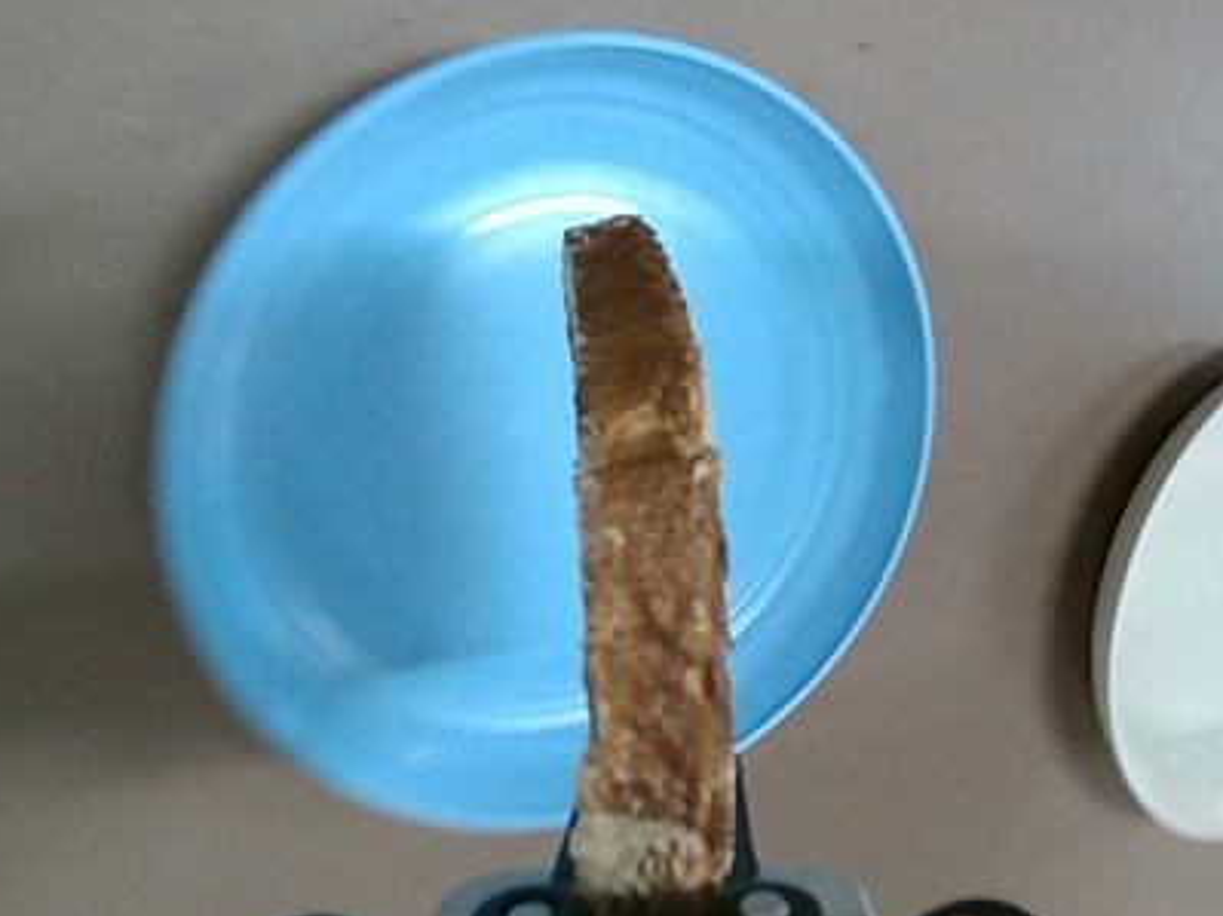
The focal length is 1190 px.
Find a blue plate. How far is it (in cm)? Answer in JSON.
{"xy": [363, 421], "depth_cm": 27.9}
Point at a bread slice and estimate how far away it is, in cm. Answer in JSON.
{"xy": [657, 776], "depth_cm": 11.8}
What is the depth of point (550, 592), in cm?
31.2
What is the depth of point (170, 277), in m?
0.258
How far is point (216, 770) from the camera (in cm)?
28.5
